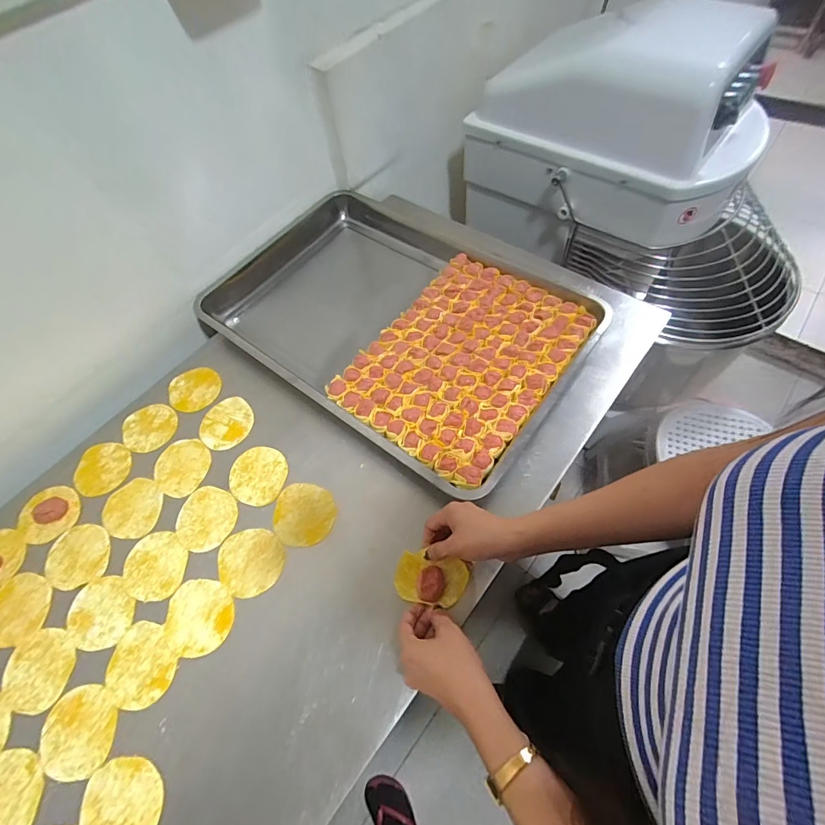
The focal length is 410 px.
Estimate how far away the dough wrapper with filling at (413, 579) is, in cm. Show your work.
Edge pixels: (395, 570), (465, 590)
Real size ≈ 8.7 cm
Size in the image = √((465 - 395)² + (590 - 570)²) = 73 px
Distance = focal length × real size / size in the image = 410 × 8.7 / 73 = 48.9 cm
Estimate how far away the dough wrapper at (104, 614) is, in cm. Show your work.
Edge pixels: (100, 577), (100, 650)
Real size ≈ 9.1 cm
Size in the image = 650 - 577 = 73 px
Distance = focal length × real size / size in the image = 410 × 9.1 / 73 = 51.1 cm
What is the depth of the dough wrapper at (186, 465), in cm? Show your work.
Edge pixels: (182, 440), (182, 498)
Real size ≈ 8.6 cm
Size in the image = 498 - 440 = 58 px
Distance = focal length × real size / size in the image = 410 × 8.6 / 58 = 60.8 cm
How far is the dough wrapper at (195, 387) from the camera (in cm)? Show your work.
Edge pixels: (167, 390), (221, 390)
Real size ≈ 8.7 cm
Size in the image = 221 - 167 = 54 px
Distance = focal length × real size / size in the image = 410 × 8.7 / 54 = 66.1 cm
